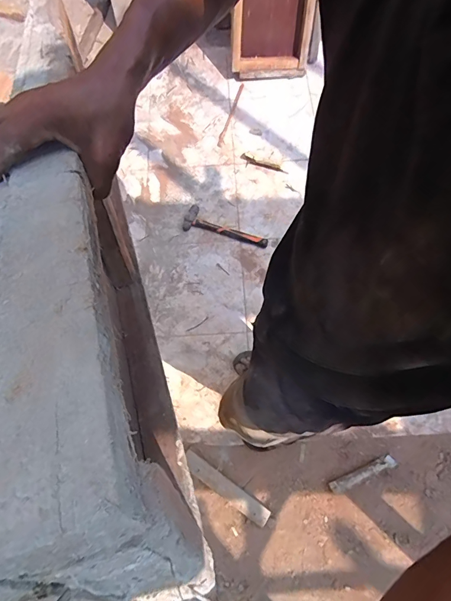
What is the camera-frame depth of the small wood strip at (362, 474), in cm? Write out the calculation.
Opposite edges: (330, 490), (394, 458)
Physical size across the view ≈ 23.4 cm
Apparent size = sqrt((394 - 330)^2 + (490 - 458)^2) = 72 px
Focal length ≈ 370 px
Distance = focal length * physical size / apparent size = 370 * 23.4 / 72 = 120.2 cm
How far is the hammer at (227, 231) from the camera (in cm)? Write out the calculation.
Opposite edges: (183, 221), (268, 240)
Physical size across the view ≈ 36.9 cm
Apparent size = sqrt((268 - 183)^2 + (240 - 221)^2) = 87 px
Distance = focal length * physical size / apparent size = 370 * 36.9 / 87 = 156.9 cm
